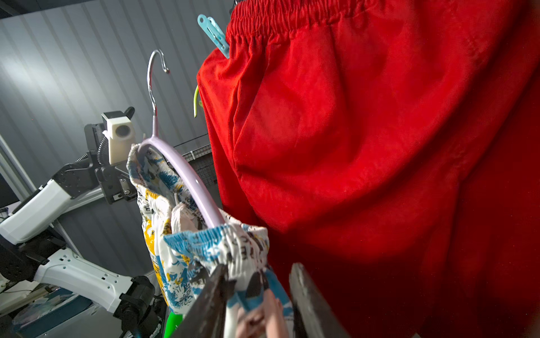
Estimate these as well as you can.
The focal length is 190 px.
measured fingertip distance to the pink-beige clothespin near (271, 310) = 1.9 cm
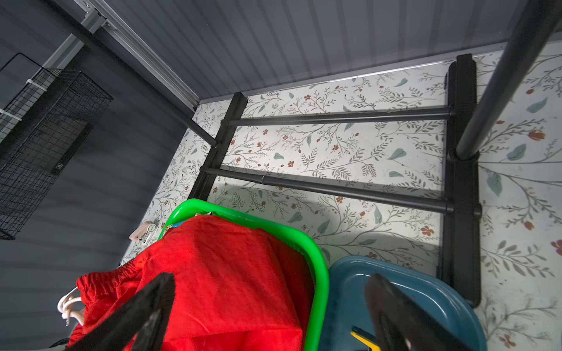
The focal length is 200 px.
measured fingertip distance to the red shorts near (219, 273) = 14.7 cm
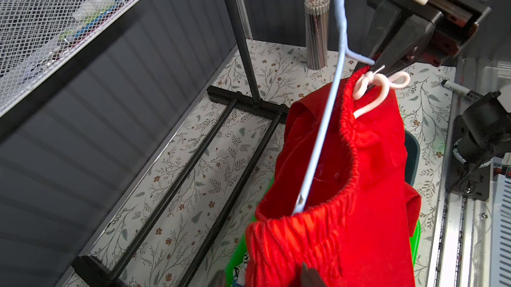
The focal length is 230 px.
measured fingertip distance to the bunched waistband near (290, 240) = 2.1 cm
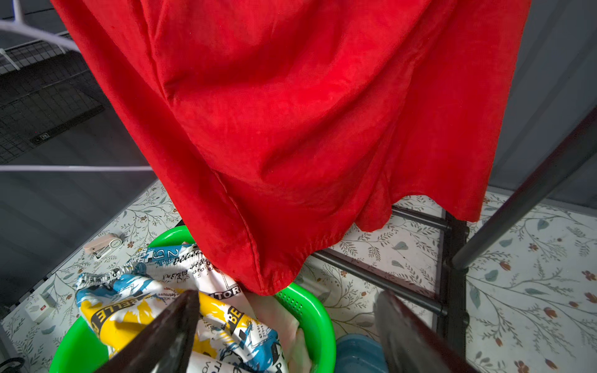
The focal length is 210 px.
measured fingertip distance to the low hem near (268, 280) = 22.9 cm
